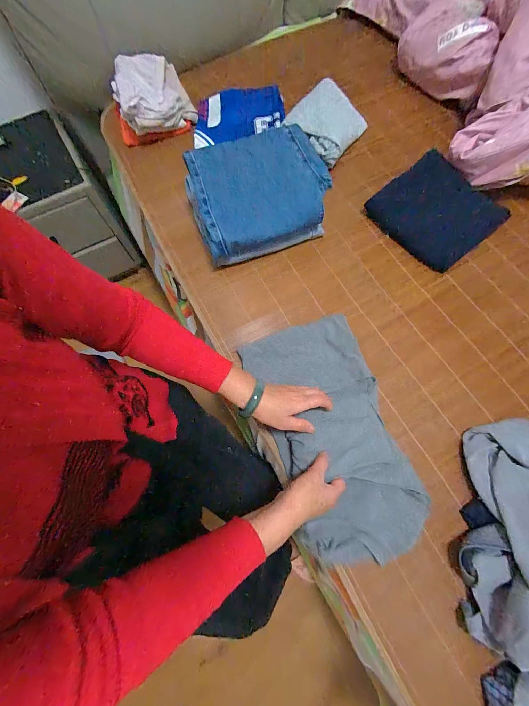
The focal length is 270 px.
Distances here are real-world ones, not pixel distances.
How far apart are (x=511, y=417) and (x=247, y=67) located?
4.380 feet

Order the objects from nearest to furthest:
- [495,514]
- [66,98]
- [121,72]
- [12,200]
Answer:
1. [495,514]
2. [121,72]
3. [66,98]
4. [12,200]

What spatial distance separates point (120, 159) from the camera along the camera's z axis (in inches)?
30.22

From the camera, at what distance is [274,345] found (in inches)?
21.10

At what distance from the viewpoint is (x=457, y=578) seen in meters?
0.43

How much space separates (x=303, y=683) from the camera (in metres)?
1.01

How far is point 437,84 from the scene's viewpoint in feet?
2.50

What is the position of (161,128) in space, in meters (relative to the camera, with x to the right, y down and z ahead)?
(-0.274, -0.595, 0.723)

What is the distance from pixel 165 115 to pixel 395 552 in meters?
1.06

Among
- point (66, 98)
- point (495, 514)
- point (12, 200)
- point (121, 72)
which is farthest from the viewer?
point (12, 200)

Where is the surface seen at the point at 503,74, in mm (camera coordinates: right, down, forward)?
(558, -649, 639)

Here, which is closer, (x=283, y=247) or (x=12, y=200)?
(x=283, y=247)

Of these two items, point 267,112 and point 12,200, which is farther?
point 12,200

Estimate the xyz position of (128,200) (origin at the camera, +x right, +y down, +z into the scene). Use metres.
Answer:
(-0.450, -0.504, 0.902)

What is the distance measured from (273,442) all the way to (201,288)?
35.6 cm

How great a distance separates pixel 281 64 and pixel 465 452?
1.35m

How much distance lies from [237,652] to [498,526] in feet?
4.18

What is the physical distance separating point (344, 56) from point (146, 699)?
237.7cm

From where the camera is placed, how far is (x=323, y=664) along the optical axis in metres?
1.04

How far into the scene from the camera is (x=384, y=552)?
41.5 cm

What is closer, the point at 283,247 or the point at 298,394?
the point at 298,394

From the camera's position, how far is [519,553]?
1.278 ft

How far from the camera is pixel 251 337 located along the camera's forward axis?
21.71 inches
